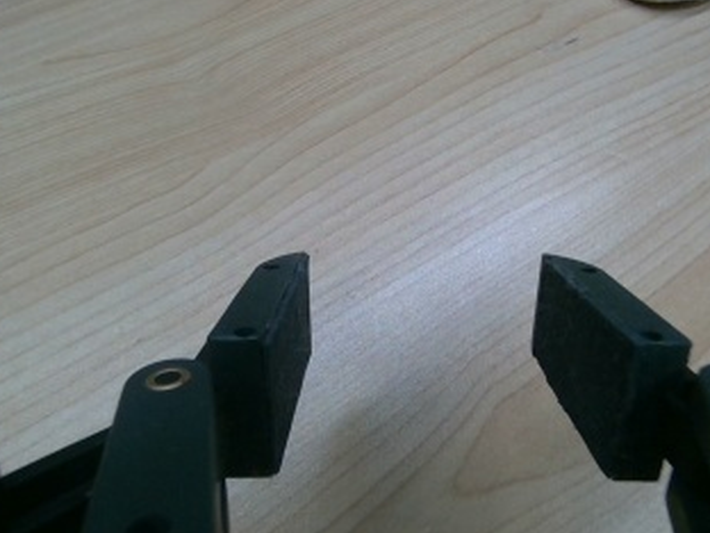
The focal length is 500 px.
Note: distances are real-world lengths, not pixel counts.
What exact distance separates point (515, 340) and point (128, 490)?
0.108 meters

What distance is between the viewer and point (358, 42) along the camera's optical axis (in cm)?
20.7

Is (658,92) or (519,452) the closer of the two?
(519,452)

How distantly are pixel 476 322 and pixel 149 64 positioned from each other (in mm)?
171

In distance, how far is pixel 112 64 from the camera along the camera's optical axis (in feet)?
0.686

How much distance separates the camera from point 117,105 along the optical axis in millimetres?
195

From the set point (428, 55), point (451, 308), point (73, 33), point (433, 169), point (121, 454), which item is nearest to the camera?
point (121, 454)

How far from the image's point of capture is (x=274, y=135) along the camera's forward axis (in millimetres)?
181

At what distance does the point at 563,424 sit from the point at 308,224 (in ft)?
0.308

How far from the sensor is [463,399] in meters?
0.128

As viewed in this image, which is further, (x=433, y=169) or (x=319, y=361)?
(x=433, y=169)

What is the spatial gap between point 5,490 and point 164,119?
15.7 centimetres

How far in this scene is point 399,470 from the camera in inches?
4.72

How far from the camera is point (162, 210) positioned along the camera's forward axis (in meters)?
0.167

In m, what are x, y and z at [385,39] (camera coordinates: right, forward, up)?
(0.013, 0.207, 0.096)

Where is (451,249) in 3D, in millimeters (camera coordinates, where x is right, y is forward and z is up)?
(30, 151, 5)

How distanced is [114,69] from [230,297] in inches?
4.92

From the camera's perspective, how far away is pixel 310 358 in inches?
5.36

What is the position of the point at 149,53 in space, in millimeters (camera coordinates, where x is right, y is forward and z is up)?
(-87, 211, 90)

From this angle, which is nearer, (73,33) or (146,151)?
(146,151)

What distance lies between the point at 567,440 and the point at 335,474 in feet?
0.190

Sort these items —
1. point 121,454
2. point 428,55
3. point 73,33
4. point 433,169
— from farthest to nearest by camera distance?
point 73,33, point 428,55, point 433,169, point 121,454

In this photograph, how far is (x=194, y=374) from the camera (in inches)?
2.76
